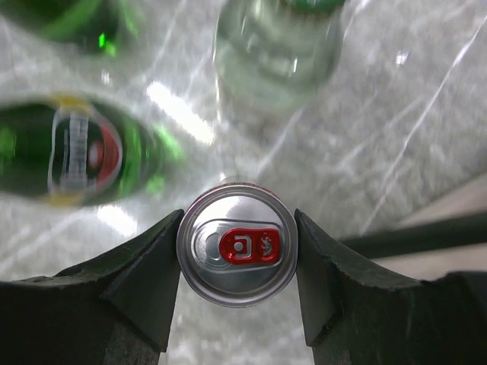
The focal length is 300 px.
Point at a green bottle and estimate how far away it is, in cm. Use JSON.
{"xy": [73, 151], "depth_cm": 12.0}
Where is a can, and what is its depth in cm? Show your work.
Pixel: (237, 239)
Opposite edges: (237, 182), (237, 306)
Size in the image = 306 − 182 = 124 px
Actual size ≈ 5.1 cm
Depth = focal length × actual size / size in the image = 300 × 5.1 / 124 = 12.3 cm
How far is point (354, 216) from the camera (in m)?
0.269
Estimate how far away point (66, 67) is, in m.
0.238
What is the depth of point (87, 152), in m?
0.126
